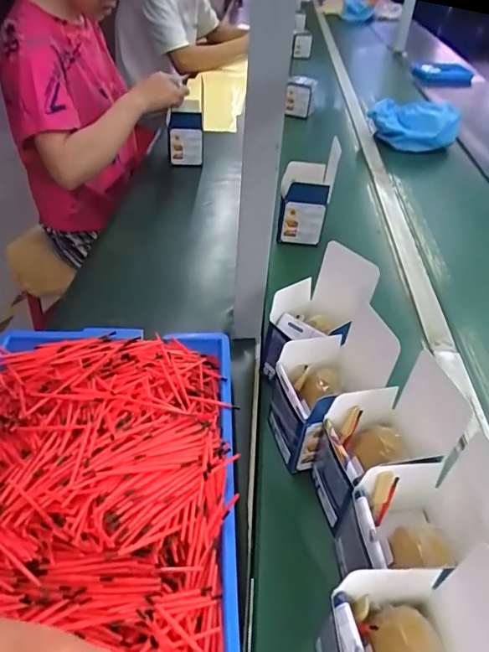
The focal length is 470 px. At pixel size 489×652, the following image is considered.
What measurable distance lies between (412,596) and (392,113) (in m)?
1.25

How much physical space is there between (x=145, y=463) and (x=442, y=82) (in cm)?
205.1

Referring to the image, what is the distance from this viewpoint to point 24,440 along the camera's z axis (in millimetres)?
460

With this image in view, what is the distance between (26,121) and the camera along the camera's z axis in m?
0.93

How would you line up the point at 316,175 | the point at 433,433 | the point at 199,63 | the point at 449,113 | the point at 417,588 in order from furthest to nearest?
1. the point at 199,63
2. the point at 449,113
3. the point at 316,175
4. the point at 433,433
5. the point at 417,588

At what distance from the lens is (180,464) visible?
1.424ft

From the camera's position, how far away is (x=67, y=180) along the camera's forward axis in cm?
111.7

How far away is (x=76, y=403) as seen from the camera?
48.4 cm

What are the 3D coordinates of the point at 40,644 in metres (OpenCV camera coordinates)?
(-0.096, 0.149, 0.221)

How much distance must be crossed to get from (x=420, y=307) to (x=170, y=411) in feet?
1.58

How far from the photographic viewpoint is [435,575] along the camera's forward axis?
0.34 m

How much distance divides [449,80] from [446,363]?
1.69 meters

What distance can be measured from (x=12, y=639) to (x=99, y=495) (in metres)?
0.19

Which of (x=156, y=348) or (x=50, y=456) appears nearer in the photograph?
(x=50, y=456)

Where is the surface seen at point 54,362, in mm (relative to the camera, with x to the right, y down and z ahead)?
(-223, 43, 551)

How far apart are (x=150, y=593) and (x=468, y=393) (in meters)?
0.48

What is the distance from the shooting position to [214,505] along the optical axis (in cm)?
42.6

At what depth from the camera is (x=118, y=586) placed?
1.244ft

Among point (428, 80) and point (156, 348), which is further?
point (428, 80)

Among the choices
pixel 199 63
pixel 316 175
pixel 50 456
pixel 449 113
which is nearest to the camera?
pixel 50 456

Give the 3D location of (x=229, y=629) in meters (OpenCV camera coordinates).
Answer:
(-0.012, 0.243, 0.377)

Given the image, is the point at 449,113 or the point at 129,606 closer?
the point at 129,606

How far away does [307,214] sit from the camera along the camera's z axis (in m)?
0.87
